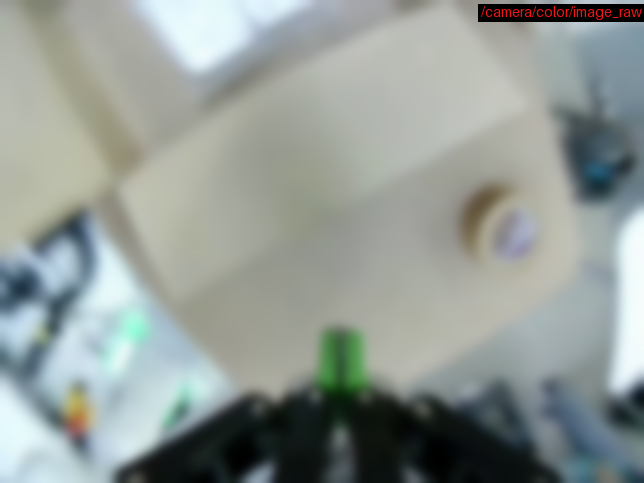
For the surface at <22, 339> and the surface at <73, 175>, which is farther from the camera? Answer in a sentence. I'd go with the surface at <22, 339>.
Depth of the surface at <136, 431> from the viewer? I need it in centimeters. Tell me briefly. 44 cm.
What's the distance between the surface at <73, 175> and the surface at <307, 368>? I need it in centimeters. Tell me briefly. Roughly 40 cm.
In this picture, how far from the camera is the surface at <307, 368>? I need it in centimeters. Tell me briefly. Somewhere near 51 cm.
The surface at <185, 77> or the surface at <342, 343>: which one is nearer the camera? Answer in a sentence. The closer one is the surface at <342, 343>.
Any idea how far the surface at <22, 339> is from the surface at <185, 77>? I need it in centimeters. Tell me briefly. Close to 66 cm.
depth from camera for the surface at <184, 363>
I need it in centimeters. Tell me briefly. Approximately 64 cm.
